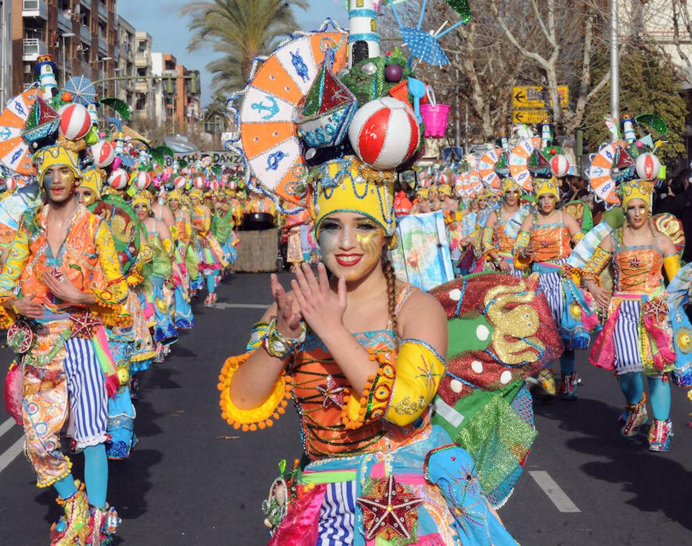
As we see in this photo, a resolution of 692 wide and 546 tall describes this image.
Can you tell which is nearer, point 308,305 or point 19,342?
point 308,305

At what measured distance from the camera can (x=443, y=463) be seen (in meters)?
3.36

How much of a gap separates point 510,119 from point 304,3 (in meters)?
8.30

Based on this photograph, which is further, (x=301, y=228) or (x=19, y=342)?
(x=301, y=228)

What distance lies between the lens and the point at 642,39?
635 inches

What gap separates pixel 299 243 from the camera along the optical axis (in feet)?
79.2

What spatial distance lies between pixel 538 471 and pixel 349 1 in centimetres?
499

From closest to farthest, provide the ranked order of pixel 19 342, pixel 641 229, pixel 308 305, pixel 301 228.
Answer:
pixel 308 305 → pixel 19 342 → pixel 641 229 → pixel 301 228

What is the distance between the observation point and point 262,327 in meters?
3.53

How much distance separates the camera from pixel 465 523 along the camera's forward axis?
131 inches

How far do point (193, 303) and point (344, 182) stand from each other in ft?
56.5

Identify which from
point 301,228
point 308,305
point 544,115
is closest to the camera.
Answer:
point 308,305

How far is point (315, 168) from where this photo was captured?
3.55m

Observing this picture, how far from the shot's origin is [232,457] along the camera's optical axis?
8.54 metres

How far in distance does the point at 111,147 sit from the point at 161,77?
81.8 ft

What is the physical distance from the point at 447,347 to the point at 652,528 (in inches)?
155

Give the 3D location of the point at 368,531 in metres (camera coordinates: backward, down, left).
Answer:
(-3.32, 0.77, -0.07)

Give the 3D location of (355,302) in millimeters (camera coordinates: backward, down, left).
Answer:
(-3562, 94, -31)

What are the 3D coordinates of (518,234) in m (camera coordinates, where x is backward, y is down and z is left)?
(-11.73, -0.41, -1.82)

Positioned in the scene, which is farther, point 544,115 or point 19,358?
point 544,115

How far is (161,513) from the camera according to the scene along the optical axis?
711cm

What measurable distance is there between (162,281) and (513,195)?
4.33 m

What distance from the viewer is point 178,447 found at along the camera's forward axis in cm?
888
